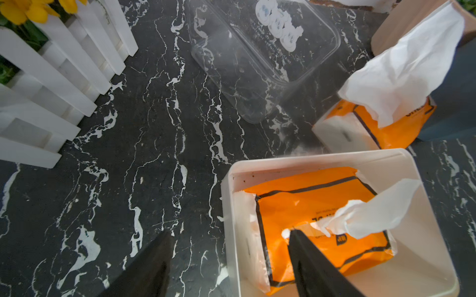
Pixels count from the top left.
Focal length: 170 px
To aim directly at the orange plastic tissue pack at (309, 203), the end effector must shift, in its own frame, down.
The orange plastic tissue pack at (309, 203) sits 104 mm from the gripper's fingertips.
